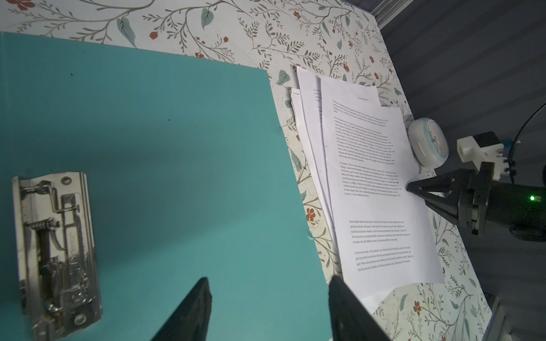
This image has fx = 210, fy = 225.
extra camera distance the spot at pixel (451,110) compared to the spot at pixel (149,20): 30.2 centimeters.
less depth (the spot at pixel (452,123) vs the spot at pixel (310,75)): The spot at pixel (310,75).
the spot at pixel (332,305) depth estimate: 8.9 centimeters.
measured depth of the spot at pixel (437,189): 35.9 centimeters.
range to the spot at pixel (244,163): 23.1 centimeters.
